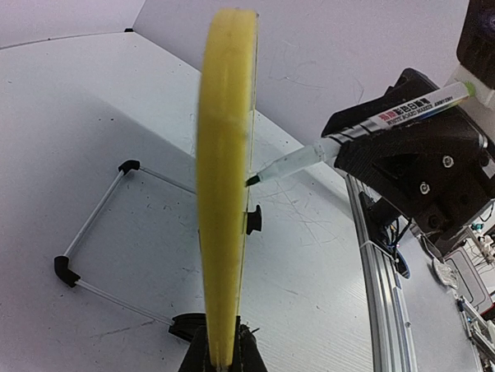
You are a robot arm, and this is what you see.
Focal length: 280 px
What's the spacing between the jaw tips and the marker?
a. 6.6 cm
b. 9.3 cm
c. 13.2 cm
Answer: c.
